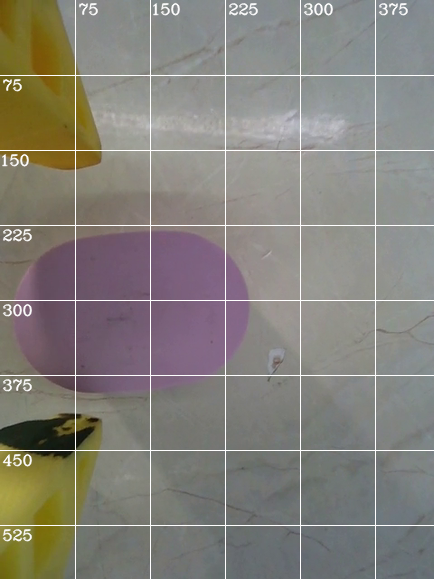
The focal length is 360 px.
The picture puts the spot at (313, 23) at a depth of 12cm.
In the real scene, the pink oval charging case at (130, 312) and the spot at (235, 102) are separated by 8cm, point to point.
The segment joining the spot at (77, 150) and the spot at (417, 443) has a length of 14cm.
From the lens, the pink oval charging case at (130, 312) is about 9cm away.
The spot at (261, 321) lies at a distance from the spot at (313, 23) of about 10cm.
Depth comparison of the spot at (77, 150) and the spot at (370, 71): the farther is the spot at (370, 71).
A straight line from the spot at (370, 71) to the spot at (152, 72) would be 7cm long.
